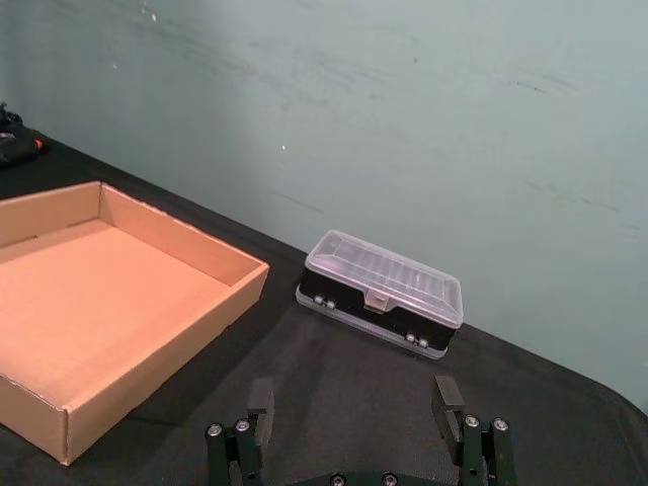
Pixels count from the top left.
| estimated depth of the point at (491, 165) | 63.5 centimeters |
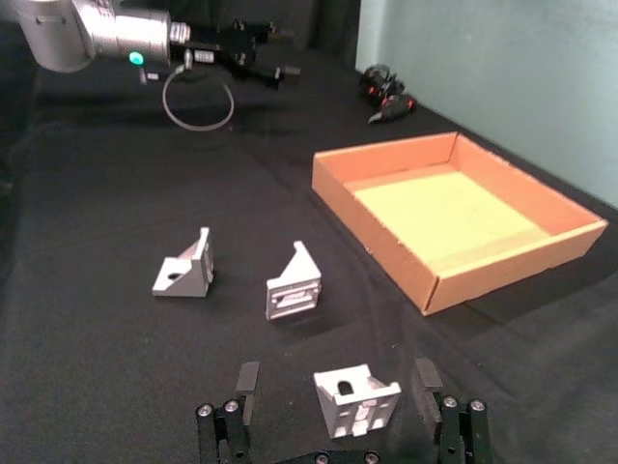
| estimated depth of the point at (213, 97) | 61.7 centimeters |
